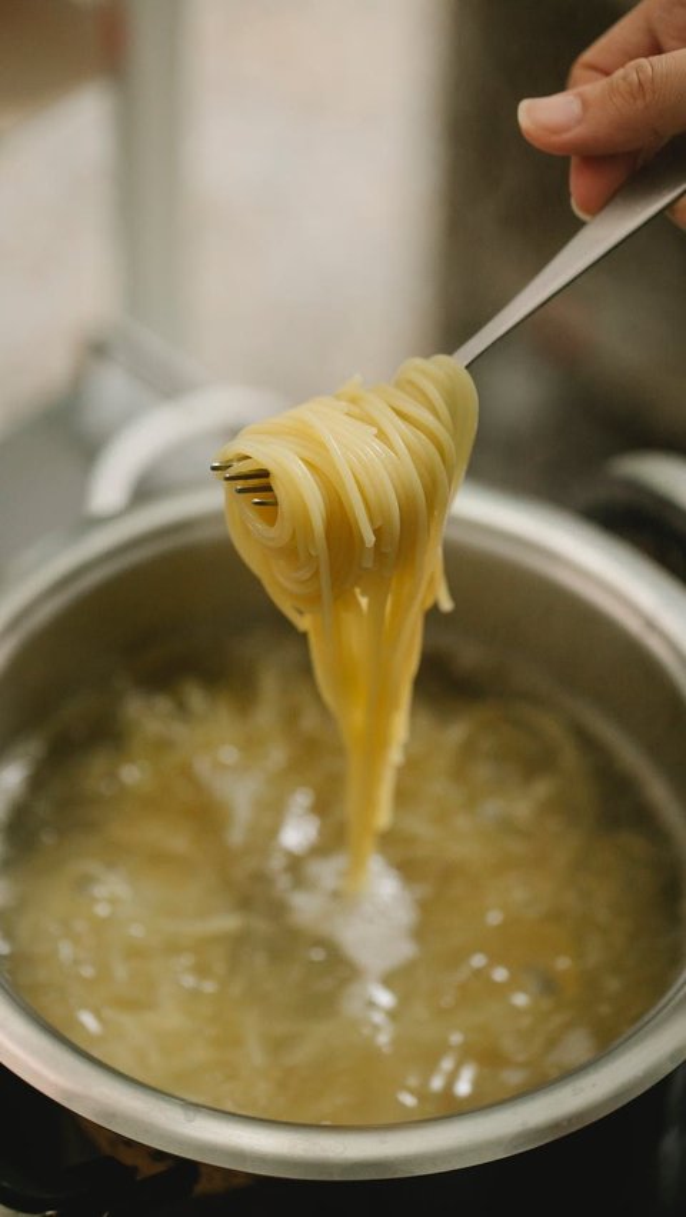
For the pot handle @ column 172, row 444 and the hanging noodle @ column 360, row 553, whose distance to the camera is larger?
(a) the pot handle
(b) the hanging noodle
(a) the pot handle
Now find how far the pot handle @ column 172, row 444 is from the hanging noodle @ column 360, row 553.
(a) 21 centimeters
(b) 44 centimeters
(a) 21 centimeters
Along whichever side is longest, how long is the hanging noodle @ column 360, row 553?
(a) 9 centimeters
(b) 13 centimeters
(b) 13 centimeters
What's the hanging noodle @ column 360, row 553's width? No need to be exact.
6 centimeters
